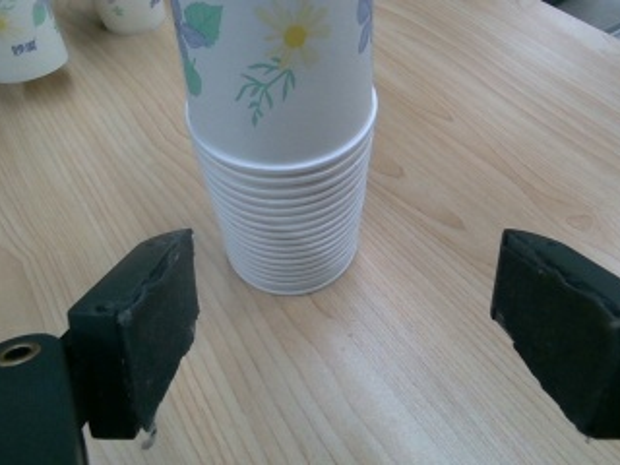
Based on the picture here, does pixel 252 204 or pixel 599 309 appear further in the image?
pixel 252 204

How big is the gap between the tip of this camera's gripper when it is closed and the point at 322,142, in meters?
0.045

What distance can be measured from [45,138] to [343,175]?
235 millimetres

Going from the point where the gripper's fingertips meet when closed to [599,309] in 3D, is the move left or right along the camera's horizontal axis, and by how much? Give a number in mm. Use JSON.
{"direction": "right", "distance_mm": 37}

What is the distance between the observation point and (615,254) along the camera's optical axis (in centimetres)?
23.0

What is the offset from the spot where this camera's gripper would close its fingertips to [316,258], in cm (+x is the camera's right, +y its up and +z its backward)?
(-0.6, -0.6, -8.3)

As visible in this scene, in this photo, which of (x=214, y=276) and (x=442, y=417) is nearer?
(x=442, y=417)

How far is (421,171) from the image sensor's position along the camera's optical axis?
26.6 centimetres

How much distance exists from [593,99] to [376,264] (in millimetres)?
218

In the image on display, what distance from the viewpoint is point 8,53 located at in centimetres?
27.0

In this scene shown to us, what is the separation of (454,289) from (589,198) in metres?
0.111

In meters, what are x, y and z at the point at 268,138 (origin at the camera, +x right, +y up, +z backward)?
(-0.013, 0.030, -0.133)

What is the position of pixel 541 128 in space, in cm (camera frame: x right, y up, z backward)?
(15.9, 7.1, -28.6)

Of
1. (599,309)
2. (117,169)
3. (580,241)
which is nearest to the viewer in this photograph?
(599,309)

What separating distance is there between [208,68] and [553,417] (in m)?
0.198

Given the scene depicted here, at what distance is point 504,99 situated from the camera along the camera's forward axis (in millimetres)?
304

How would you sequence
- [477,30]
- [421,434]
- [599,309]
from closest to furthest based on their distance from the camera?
[599,309] → [421,434] → [477,30]

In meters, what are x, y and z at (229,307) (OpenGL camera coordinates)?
(-0.041, -0.038, -0.215)

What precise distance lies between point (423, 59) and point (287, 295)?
228 mm

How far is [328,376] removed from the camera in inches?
7.67

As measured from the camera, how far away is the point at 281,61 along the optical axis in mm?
115

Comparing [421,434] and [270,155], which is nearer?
[270,155]

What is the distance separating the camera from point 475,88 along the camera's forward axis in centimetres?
31.2

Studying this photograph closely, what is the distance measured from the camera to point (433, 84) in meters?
0.314

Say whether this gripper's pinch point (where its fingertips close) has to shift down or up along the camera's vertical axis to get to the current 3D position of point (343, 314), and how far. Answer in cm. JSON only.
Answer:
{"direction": "down", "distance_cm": 3.5}

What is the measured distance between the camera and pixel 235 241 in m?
0.194

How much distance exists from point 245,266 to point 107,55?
0.244m
